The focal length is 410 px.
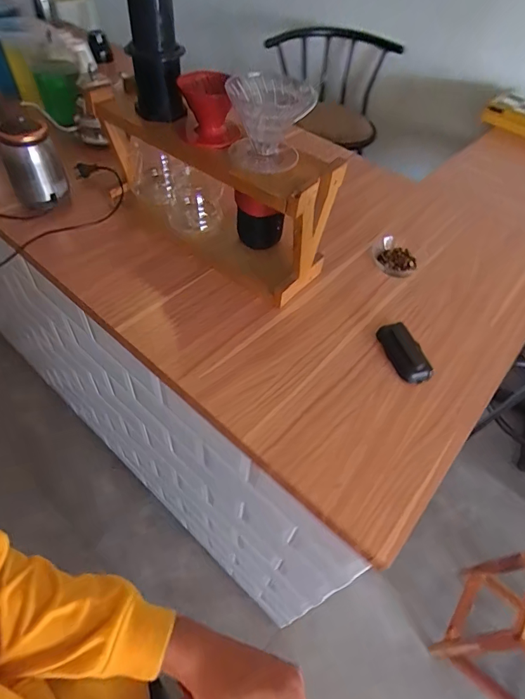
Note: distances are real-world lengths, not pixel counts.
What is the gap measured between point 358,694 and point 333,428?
1041 mm

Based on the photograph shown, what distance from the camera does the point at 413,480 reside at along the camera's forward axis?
0.520m

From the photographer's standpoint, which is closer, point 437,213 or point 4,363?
point 437,213

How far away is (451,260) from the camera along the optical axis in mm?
799

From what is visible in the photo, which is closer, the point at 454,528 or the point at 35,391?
the point at 454,528

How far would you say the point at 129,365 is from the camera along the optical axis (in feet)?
2.278

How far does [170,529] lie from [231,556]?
1.255 ft

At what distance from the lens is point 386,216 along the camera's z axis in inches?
33.79

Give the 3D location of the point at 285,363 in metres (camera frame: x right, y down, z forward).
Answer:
(0.035, 0.021, 0.616)

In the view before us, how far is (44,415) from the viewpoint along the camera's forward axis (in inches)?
66.31

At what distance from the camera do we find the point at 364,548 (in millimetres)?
466

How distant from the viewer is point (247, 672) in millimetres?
321

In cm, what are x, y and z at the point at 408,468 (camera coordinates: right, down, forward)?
(18.8, 15.5, 52.8)

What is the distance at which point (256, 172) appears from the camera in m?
0.565

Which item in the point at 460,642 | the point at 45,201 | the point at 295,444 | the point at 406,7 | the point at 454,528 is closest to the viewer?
the point at 295,444

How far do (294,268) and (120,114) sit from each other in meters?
0.401

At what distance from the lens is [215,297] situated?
0.691 metres

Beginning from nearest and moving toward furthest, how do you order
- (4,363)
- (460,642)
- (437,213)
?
1. (437,213)
2. (460,642)
3. (4,363)

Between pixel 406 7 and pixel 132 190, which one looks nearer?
pixel 132 190

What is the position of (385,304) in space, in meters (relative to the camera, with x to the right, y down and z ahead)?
(0.215, -0.079, 0.712)

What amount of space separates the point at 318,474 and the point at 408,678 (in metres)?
1.101

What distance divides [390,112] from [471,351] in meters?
1.202

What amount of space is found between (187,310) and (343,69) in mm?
1451
